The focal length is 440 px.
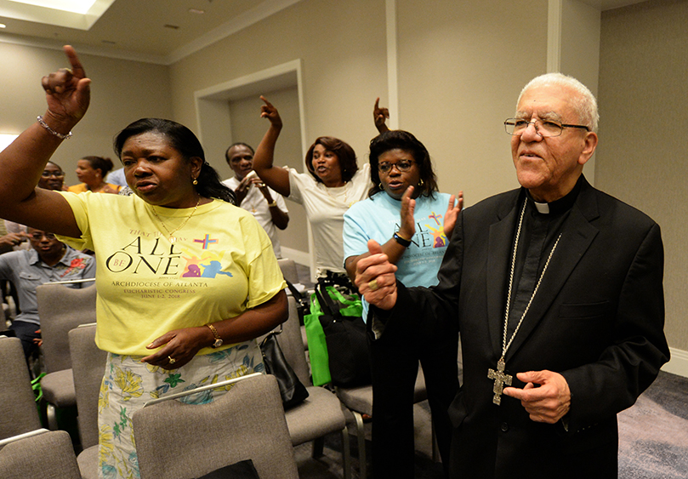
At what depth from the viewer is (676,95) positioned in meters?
2.75

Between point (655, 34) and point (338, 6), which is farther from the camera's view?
point (338, 6)

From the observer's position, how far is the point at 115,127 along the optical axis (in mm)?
7520

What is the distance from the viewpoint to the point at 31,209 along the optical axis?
46.4 inches

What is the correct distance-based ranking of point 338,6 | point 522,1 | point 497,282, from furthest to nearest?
point 338,6 → point 522,1 → point 497,282

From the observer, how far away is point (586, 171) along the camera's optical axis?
3.04 metres

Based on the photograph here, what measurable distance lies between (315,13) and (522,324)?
4.67 m

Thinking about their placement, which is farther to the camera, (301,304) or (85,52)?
(85,52)

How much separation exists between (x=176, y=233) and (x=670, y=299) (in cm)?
319

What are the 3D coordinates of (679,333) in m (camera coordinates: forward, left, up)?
(2.97, -2.25, -0.63)

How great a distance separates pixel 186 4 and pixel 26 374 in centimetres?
510

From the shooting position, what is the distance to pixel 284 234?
22.9 ft

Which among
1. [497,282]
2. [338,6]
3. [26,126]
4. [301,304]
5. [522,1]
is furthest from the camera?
[26,126]

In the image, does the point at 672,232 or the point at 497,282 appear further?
the point at 672,232

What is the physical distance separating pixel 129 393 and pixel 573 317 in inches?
47.4

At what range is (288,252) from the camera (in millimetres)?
6902

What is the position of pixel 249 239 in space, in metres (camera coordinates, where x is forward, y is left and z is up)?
(1.40, 0.30, 0.00)

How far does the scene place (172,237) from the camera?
1.33 m

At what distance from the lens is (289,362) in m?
2.10

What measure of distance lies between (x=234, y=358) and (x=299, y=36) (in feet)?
14.9

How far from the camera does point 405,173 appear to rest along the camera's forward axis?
6.02 ft

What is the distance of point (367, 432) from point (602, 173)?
240 centimetres

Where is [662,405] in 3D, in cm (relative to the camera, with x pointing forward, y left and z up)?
(262, -189, -98)
